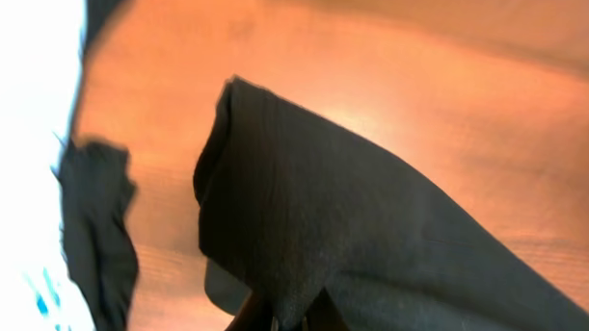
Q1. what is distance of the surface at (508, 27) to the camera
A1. 408 millimeters

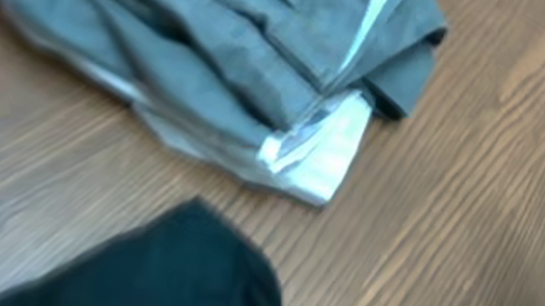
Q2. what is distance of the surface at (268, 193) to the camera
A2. 415 millimeters

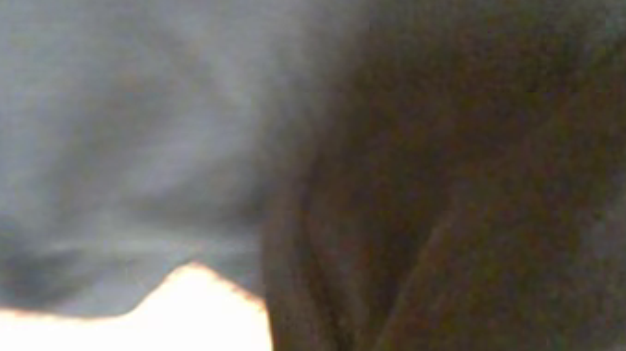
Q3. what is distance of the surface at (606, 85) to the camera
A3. 131 millimeters

